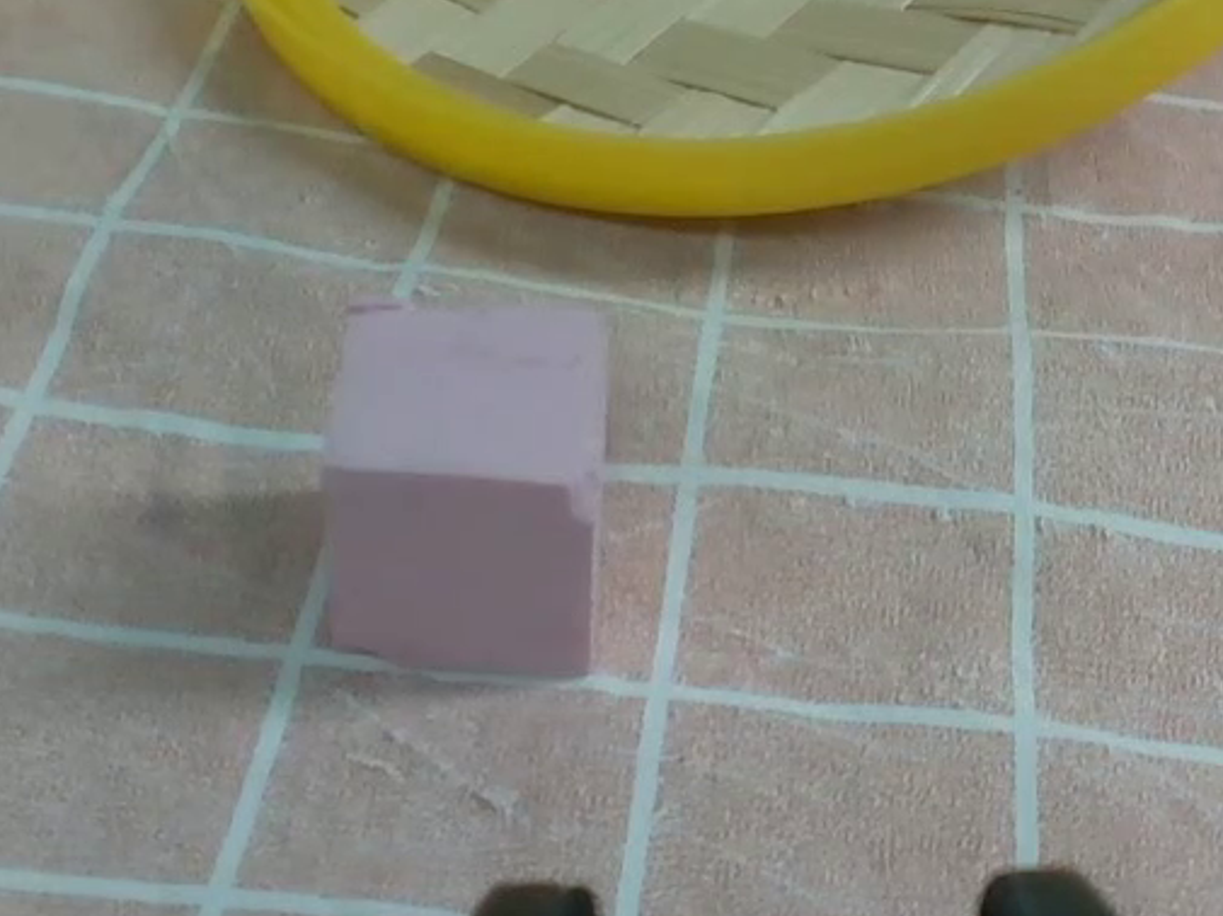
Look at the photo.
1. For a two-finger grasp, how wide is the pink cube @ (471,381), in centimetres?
3.3 cm.
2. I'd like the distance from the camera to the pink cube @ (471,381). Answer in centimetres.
27.9 cm.
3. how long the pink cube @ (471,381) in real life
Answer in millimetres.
47 mm.
